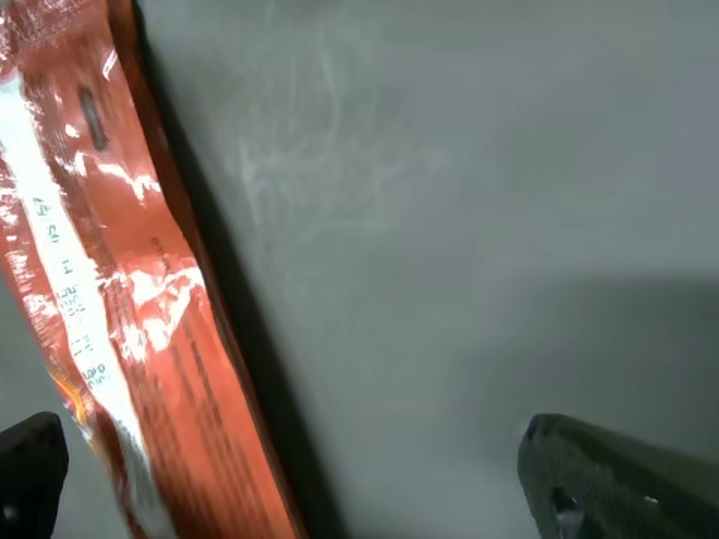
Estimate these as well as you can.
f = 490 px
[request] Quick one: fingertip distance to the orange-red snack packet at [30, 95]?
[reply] Close to 88 mm.
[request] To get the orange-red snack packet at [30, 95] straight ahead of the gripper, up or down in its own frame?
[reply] Shift up.
